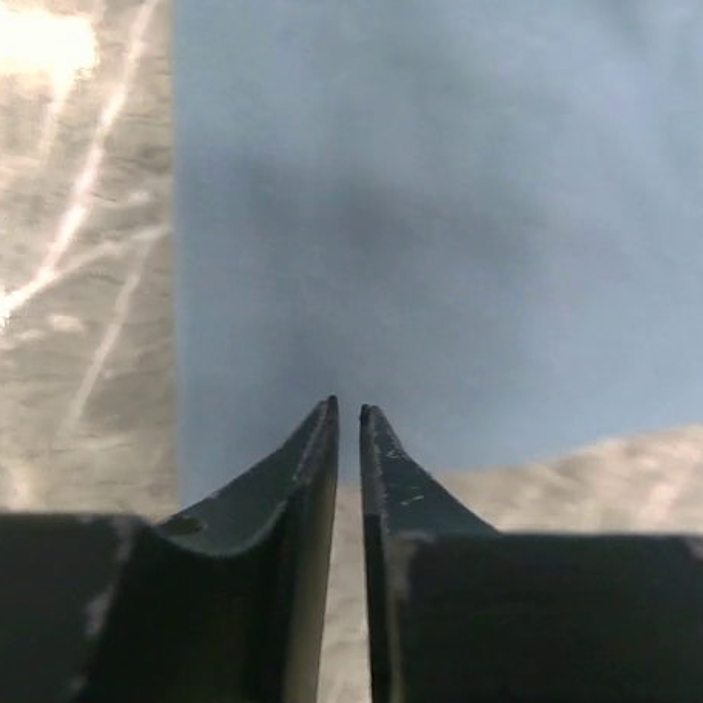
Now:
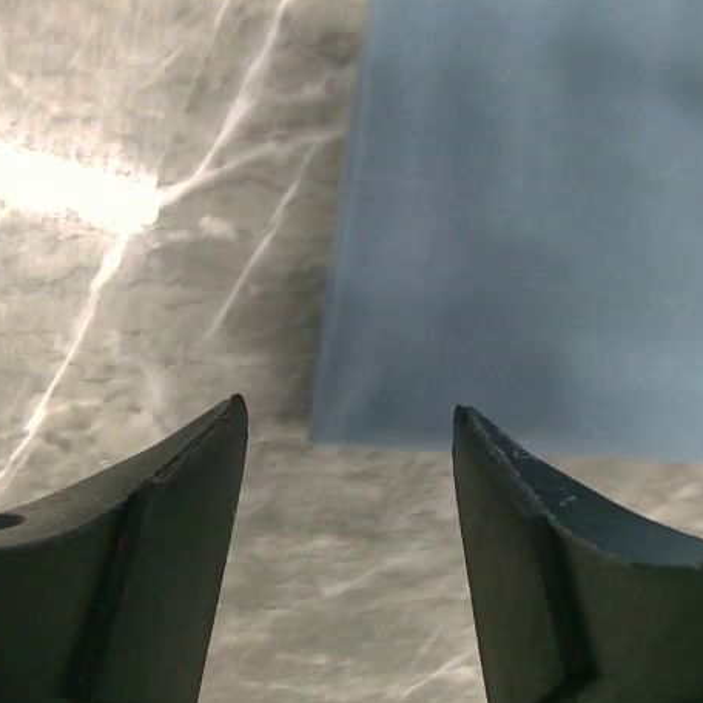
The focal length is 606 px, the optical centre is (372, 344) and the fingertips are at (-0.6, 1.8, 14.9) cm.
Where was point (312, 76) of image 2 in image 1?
[135, 184]
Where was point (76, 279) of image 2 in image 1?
out of view
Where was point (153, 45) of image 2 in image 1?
out of view
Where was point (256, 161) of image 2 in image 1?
[95, 260]
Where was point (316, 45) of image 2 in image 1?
[136, 159]
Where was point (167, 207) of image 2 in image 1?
[15, 310]
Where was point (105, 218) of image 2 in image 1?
out of view
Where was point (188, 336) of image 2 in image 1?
[50, 427]
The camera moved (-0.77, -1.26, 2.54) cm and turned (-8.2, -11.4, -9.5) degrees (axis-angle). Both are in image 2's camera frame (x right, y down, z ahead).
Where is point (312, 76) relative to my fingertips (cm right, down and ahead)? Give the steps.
In image 1: (135, 184)
Lens distortion: small, but the shift is too small to rely on once the turn is undone
Depth ≈ 13.7 cm
Right of the camera = (x - centre x) × depth / focal length = (312 - 372) × 13.7 / 606 = -1.4 cm
Down from the camera = (y - centre y) × depth / focal length = (76 - 344) × 13.7 / 606 = -6.1 cm
From the fingertips = (right, down, depth) - fingertips = (-1.4, -6.1, 13.7) - (-0.6, 1.8, 14.9) = (-0.8, -7.9, -1.2) cm
Between the fingers? no
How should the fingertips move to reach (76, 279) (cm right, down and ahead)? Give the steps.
In image 1: out of view, so can't triangulate
Depth ≈ 15.0 cm
Right of the camera = (x - centre x) × depth / focal length = (76 - 372) × 15.0 / 606 = -7.3 cm
Down from the camera = (y - centre y) × depth / focal length = (279 - 344) × 15.0 / 606 = -1.6 cm
From the fingertips = (right, down, depth) - fingertips = (-7.3, -1.6, 15.0) - (-0.6, 1.8, 14.9) = (-6.7, -3.4, 0.1) cm
Between the fingers? no
